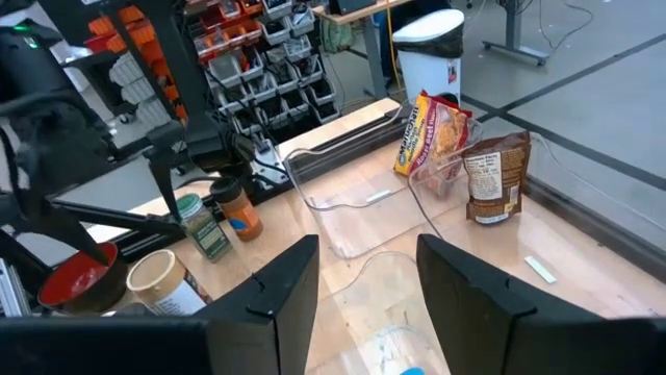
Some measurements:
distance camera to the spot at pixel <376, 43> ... 94.1 in
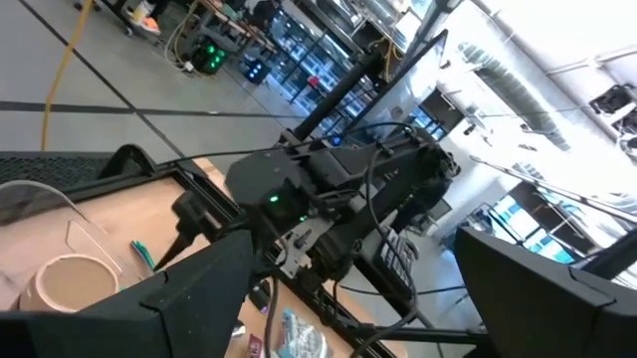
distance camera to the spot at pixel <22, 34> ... 86.6 in
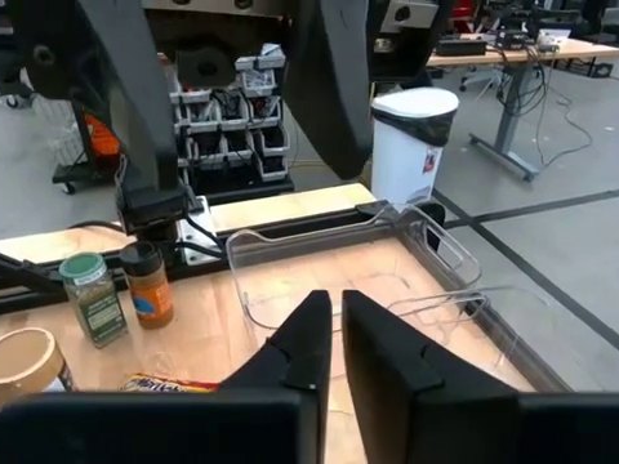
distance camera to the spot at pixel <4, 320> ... 19.9 in
